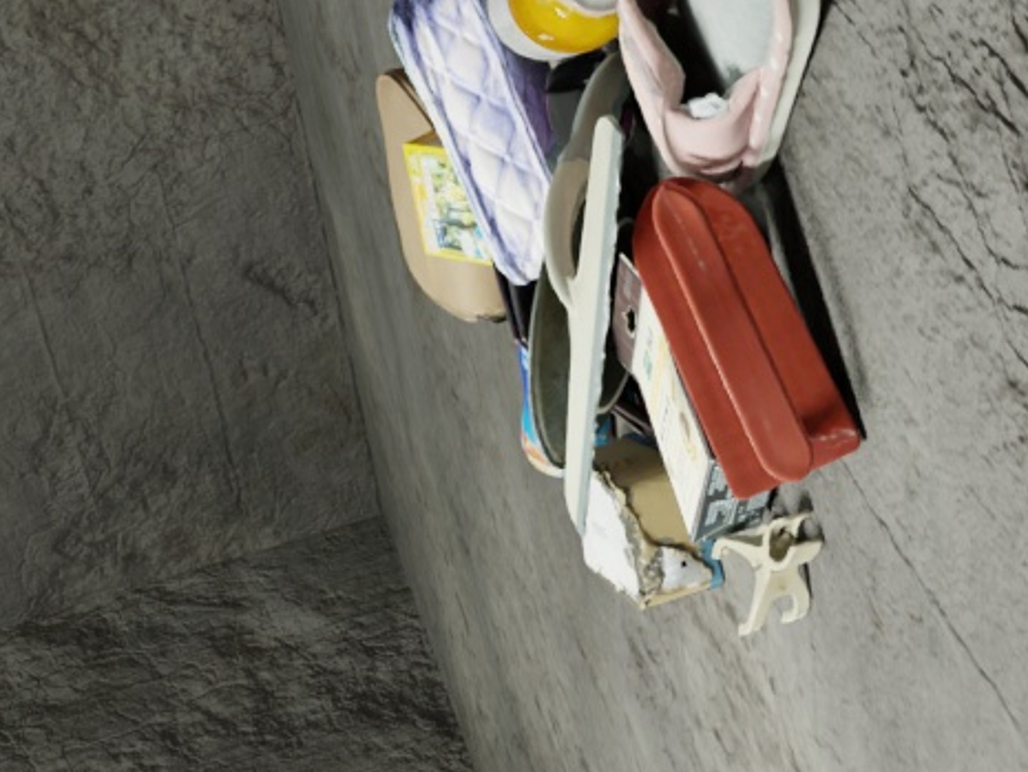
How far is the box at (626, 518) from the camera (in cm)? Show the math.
Endpoints: (598, 448), (679, 599)
Physical span ≈ 11.1 cm
Span in the image = √((679 - 598)² + (599 - 448)²) = 171 px
Focal length ≈ 2030 px
Depth = focal length × physical span / span in the image = 2030 × 11.1 / 171 = 131.8 cm
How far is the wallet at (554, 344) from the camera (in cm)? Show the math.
Endpoints: (543, 275), (557, 454)
Physical span ≈ 11.2 cm
Span in the image = √((557 - 543)² + (454 - 275)²) = 180 px
Depth = focal length × physical span / span in the image = 2030 × 11.2 / 180 = 126.3 cm
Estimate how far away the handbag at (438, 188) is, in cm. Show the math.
Endpoints: (379, 75), (480, 322)
Physical span ≈ 20.6 cm
Span in the image = √((480 - 379)² + (322 - 75)²) = 267 px
Depth = focal length × physical span / span in the image = 2030 × 20.6 / 267 = 156.6 cm
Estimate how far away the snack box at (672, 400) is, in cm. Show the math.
Endpoints: (619, 272), (764, 518)
Physical span ≈ 15.1 cm
Span in the image = √((764 - 619)² + (518 - 272)²) = 286 px
Depth = focal length × physical span / span in the image = 2030 × 15.1 / 286 = 107.2 cm
